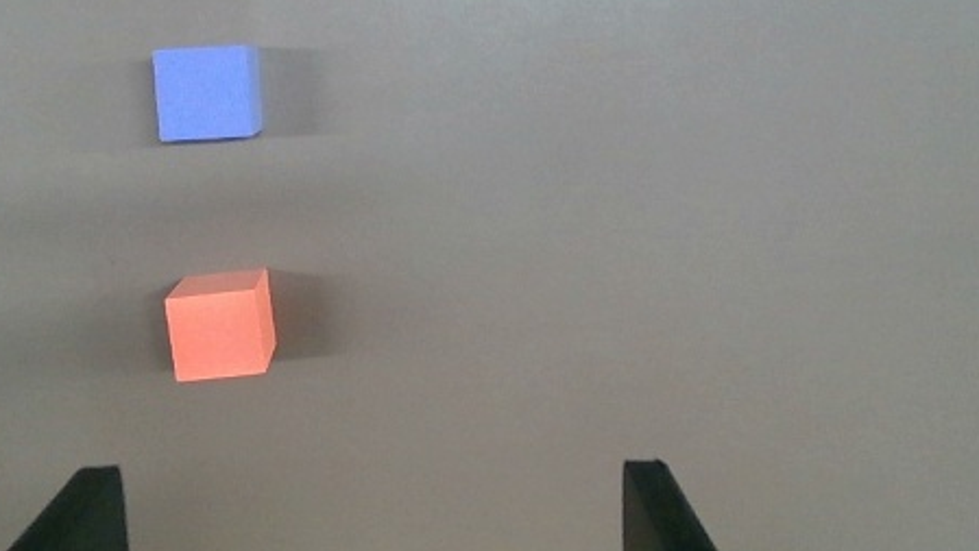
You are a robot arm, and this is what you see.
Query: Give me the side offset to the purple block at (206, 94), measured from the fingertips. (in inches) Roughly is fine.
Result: 5 in to the left.
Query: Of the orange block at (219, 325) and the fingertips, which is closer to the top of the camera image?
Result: The orange block at (219, 325).
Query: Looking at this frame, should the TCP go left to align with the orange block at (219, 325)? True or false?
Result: True.
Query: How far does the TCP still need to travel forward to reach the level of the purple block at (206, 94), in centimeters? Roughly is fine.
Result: 40 cm.
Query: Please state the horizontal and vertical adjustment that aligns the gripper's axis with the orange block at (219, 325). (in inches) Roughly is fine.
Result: 5 in to the left, then 4 in down.
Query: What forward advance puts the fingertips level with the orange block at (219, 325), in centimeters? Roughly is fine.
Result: 41 cm.
